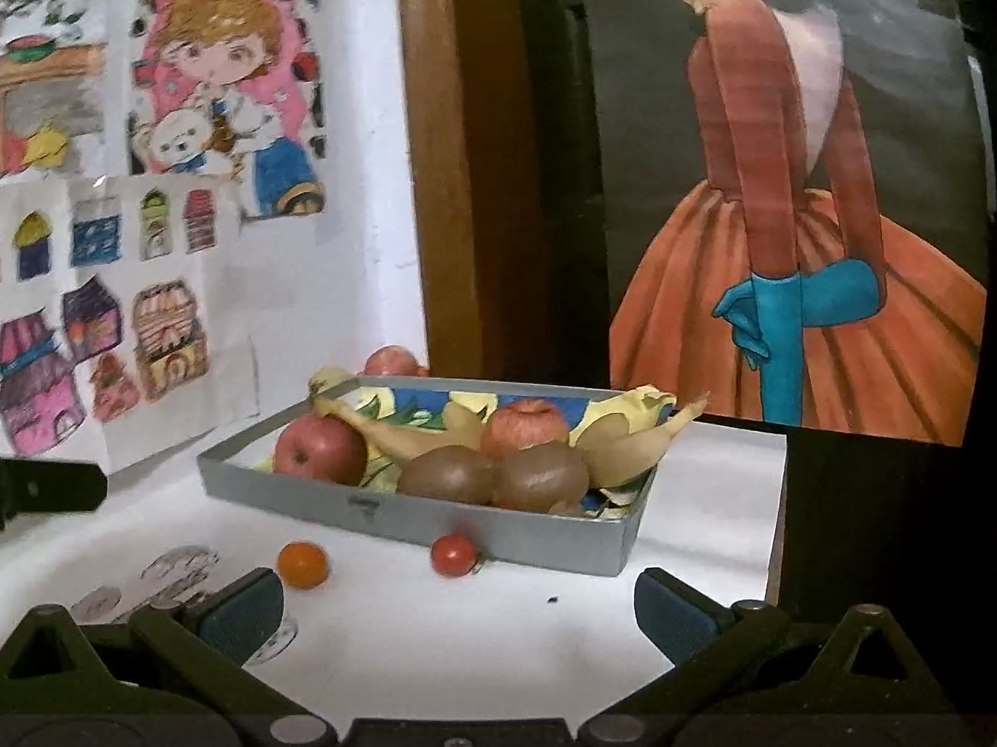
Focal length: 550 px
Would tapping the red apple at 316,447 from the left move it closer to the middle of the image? Yes.
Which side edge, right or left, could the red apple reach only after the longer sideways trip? Right.
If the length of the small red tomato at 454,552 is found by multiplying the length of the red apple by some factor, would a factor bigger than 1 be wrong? Yes.
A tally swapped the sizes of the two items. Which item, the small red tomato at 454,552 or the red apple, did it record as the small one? The red apple.
